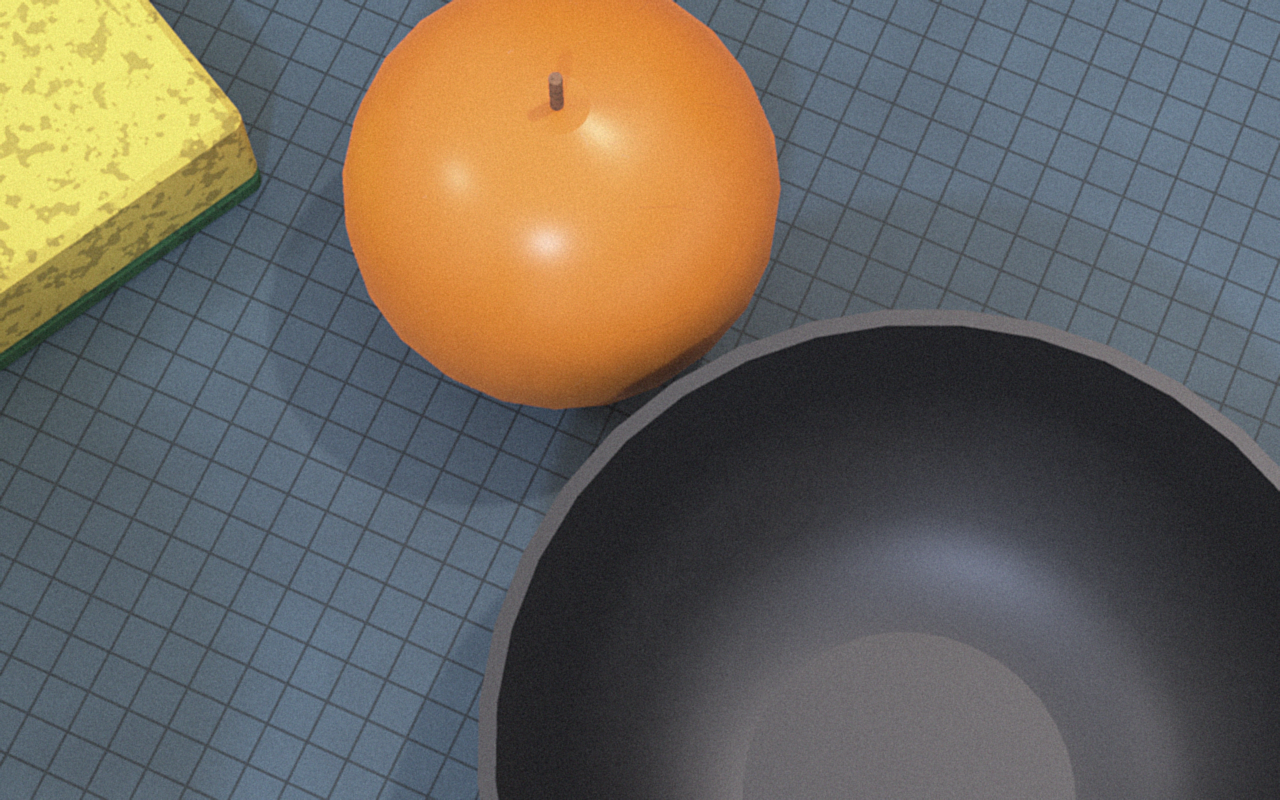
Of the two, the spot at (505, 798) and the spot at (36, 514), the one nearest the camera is the spot at (505, 798).
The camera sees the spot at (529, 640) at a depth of 0.44 metres.
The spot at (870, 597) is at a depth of 0.48 metres.
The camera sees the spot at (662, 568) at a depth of 0.46 metres.
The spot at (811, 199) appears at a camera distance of 0.51 metres.
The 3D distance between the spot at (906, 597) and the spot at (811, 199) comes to 0.09 metres.
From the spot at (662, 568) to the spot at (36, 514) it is 0.12 metres.
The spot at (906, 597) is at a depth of 0.48 metres.
